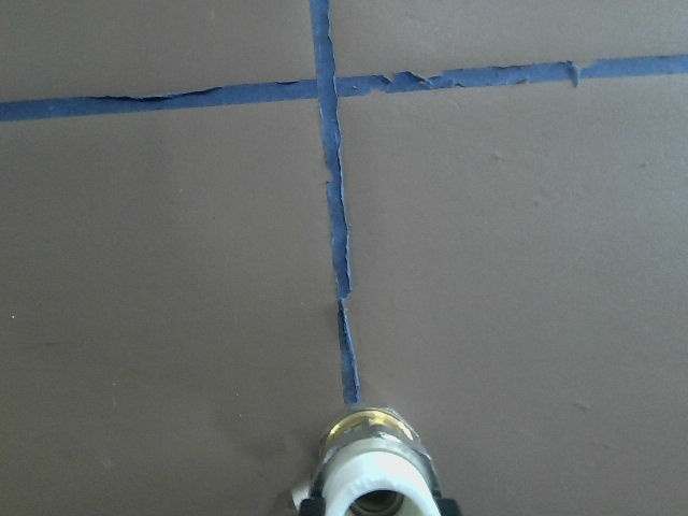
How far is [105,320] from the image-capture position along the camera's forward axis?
234 mm

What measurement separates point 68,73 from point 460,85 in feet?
0.64

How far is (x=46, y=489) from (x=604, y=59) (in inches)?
13.40

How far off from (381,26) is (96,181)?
0.16 metres

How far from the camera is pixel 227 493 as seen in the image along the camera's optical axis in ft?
0.75

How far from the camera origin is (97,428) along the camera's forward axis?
229 mm

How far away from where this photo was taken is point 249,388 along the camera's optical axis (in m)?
0.23

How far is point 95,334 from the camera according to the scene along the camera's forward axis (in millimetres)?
233

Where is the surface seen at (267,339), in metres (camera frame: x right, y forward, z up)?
(-0.036, 0.236, -0.037)

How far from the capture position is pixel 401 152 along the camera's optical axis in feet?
0.81

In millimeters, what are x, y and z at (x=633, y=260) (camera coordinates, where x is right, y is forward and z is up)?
(142, 246, 0)

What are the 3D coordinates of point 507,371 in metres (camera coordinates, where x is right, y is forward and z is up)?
(0.078, 0.238, -0.053)

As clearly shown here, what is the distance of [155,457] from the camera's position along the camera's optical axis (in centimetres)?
22.9

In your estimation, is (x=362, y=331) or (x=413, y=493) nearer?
(x=413, y=493)

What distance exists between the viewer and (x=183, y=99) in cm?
24.6

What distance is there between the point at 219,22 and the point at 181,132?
0.06 m

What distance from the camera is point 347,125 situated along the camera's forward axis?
248 millimetres

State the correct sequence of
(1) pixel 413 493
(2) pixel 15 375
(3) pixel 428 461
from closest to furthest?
(1) pixel 413 493 → (3) pixel 428 461 → (2) pixel 15 375

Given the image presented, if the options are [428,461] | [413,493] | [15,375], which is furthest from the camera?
[15,375]

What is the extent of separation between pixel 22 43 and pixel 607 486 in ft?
1.17

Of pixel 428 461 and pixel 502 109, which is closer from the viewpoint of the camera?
pixel 428 461

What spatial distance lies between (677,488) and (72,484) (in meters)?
0.28

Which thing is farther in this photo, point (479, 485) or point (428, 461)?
point (479, 485)
